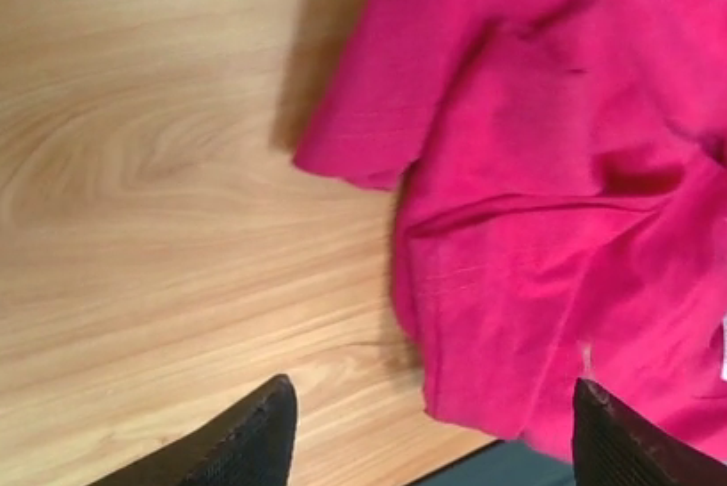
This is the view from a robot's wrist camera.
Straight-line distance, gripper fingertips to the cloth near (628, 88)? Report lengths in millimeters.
122
